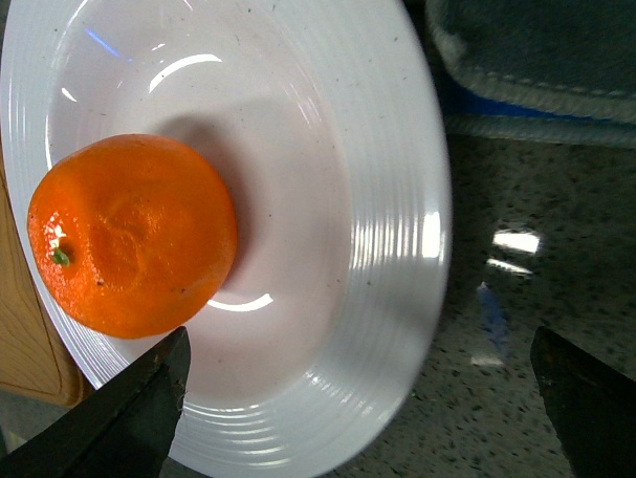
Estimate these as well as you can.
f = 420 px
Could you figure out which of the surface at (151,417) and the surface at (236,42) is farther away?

It would be the surface at (236,42).

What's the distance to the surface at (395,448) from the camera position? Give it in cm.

Its depth is about 16.6 cm.

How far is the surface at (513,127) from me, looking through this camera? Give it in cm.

11.5 cm from the camera.

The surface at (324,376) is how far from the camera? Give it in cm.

13.4 cm from the camera.

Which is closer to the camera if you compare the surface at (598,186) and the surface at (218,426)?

I'd say the surface at (598,186).

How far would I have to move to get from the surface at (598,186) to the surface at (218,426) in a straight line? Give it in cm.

roughly 15.7 cm

